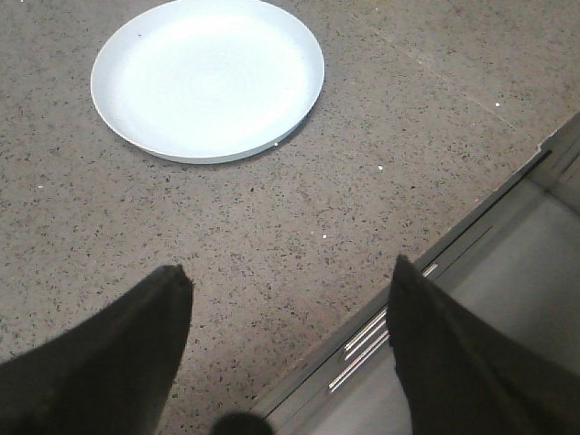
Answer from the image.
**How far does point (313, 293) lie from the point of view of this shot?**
Approx. 11.2 in

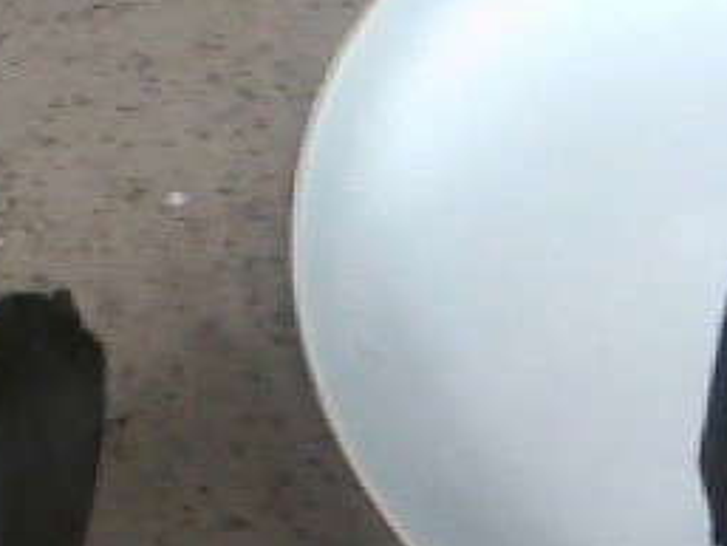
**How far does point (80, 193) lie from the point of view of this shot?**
Approx. 11.7 in

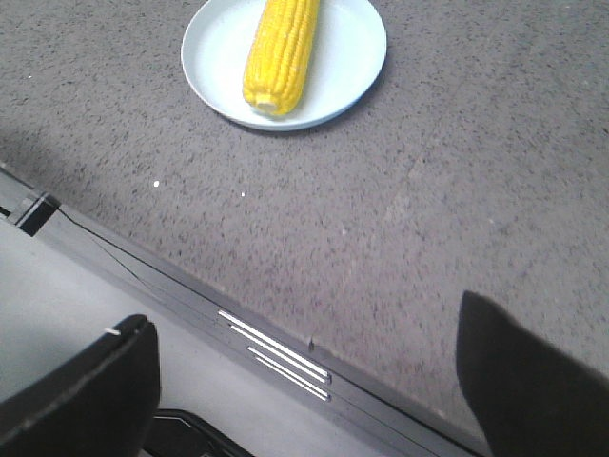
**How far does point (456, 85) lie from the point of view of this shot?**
Approx. 16.6 in

